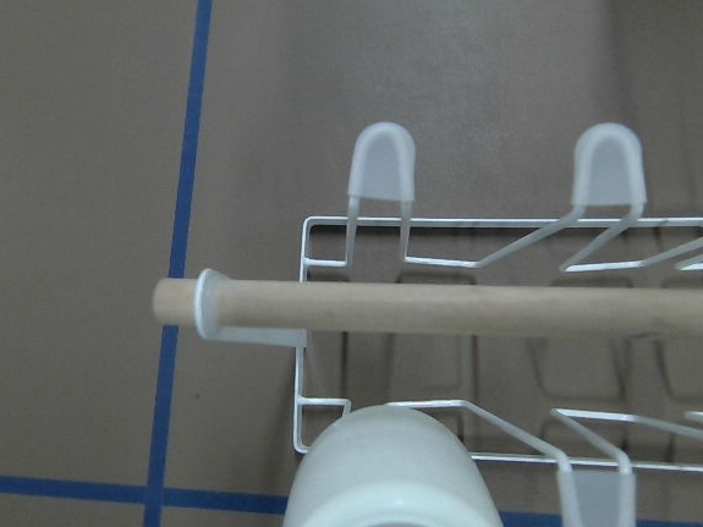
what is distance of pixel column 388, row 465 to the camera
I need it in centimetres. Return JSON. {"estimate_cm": 15.0}
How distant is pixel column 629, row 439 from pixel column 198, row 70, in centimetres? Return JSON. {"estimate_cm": 33.5}
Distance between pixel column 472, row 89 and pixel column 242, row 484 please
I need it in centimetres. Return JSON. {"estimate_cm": 26.8}
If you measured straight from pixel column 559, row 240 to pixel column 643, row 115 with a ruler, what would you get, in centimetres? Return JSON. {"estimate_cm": 9.1}
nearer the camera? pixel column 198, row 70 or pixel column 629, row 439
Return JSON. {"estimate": "pixel column 629, row 439"}
